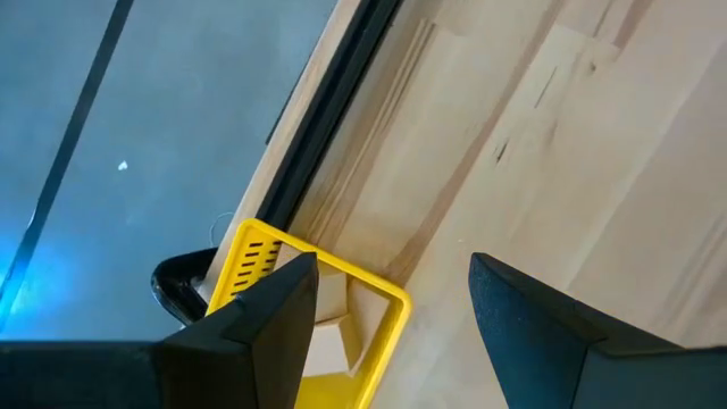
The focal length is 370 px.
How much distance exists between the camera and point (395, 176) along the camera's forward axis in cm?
25.8

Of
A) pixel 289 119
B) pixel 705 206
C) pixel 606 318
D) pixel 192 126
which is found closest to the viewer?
pixel 606 318

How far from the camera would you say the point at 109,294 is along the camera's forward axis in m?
1.376

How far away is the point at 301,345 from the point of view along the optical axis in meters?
0.087

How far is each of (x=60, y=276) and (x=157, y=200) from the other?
570 millimetres

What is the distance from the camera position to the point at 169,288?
0.876ft

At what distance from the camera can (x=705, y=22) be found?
0.688 ft

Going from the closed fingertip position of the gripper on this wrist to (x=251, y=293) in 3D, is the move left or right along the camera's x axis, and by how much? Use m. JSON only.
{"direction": "left", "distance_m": 0.034}

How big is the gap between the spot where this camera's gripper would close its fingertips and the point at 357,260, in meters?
0.159

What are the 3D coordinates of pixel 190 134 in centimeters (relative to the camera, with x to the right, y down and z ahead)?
(-61.1, -25.5, 127.0)

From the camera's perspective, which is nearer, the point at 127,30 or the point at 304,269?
the point at 304,269

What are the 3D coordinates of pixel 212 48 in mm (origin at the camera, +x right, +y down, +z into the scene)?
(-523, -545, 1245)

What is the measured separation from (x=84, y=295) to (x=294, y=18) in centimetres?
130.2

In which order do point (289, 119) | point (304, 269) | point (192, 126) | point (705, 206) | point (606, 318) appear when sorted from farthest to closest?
point (192, 126) > point (289, 119) > point (705, 206) > point (304, 269) > point (606, 318)

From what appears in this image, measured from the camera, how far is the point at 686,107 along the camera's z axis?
21.3cm

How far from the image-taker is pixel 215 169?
4.074 ft

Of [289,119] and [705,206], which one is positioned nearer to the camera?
[705,206]

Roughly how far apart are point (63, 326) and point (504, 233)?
182.3 cm

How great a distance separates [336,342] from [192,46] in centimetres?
135.8

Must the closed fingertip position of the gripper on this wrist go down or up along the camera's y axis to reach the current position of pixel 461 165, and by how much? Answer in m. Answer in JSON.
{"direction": "up", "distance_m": 0.048}

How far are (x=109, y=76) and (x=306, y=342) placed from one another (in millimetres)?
1675

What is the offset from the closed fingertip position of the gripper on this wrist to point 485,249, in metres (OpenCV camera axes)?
(0.069, 0.008, 0.134)

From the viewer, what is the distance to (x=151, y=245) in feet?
4.329

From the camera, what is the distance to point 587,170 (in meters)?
0.227

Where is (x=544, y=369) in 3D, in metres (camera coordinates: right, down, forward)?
(0.035, 0.032, 0.072)

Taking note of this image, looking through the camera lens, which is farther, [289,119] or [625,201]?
[289,119]

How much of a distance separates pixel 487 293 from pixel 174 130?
4.657ft
